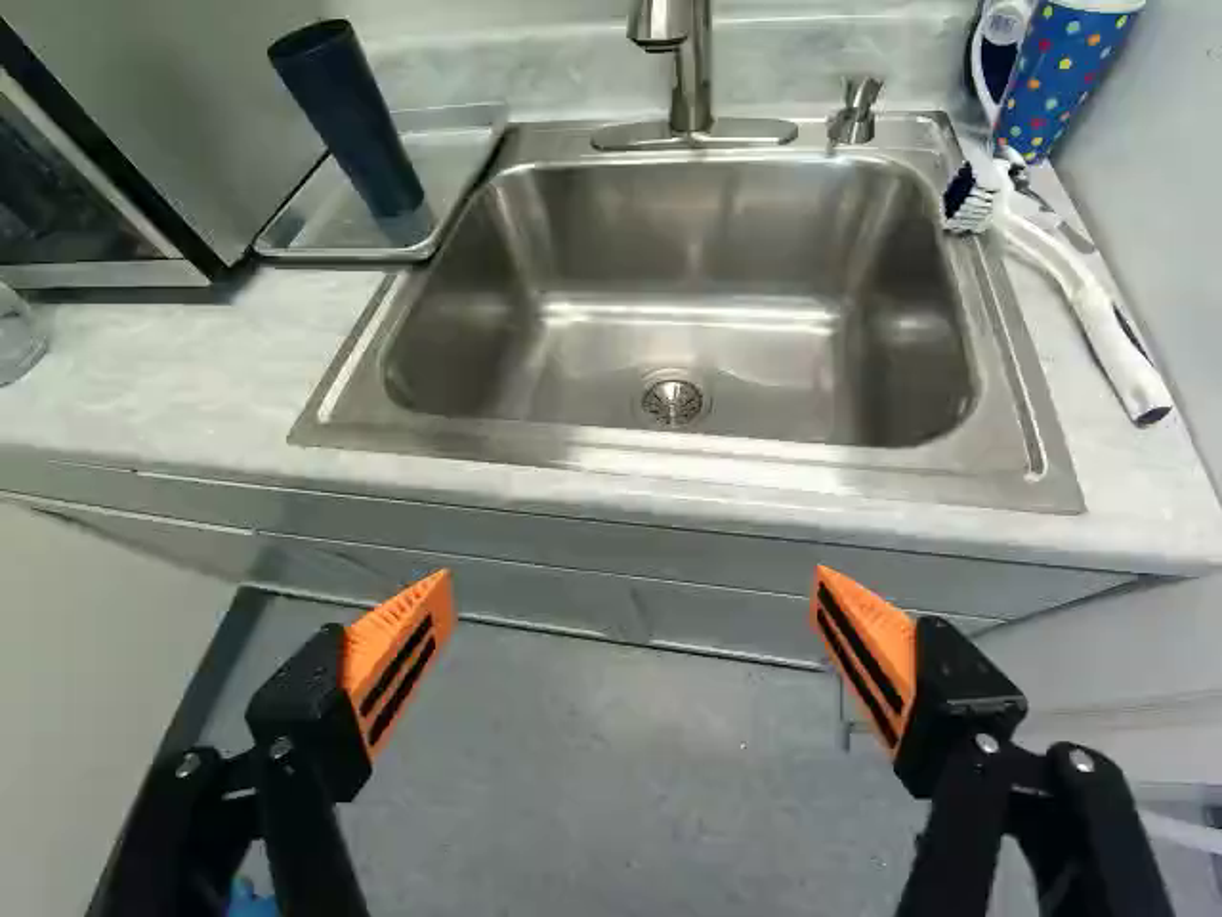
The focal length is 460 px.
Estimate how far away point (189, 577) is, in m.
1.099
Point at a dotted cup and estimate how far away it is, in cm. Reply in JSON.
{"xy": [1060, 88], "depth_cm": 41.5}
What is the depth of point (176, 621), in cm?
108.7
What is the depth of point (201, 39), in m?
0.432
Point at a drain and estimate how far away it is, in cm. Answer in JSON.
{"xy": [673, 398], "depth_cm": 66.0}
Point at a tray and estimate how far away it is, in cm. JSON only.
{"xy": [344, 255], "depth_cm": 52.3}
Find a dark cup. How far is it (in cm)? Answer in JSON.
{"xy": [354, 125], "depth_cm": 46.9}
